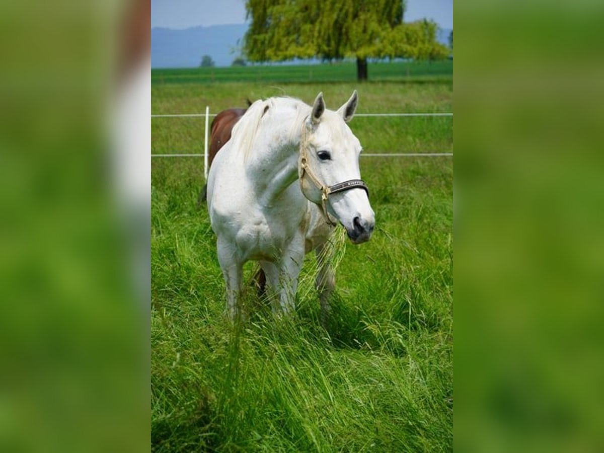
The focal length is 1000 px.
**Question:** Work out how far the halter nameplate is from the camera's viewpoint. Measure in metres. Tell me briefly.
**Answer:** That's 4.91 meters.

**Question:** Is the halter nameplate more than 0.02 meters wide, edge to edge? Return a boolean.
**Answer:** true

